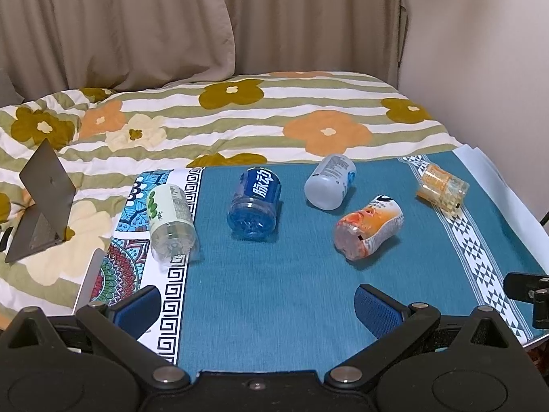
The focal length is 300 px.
Which way must the green-white cup near x=172, y=217 move to reach the open laptop, left or right?
Answer:
left
The blue cup near x=254, y=197 is the target. Which way does the orange cup near x=369, y=225 have to move in the image to reach it, right or left?
Answer:
left
Which horizontal direction does the green-white cup near x=172, y=217 take toward the grey-white cup near x=330, y=185 in this image, right or left?
Answer:
right
If the robot picked up the open laptop and set it down at the grey-white cup near x=330, y=185, would the object move farther from the camera or closer to the camera?
Answer:
closer
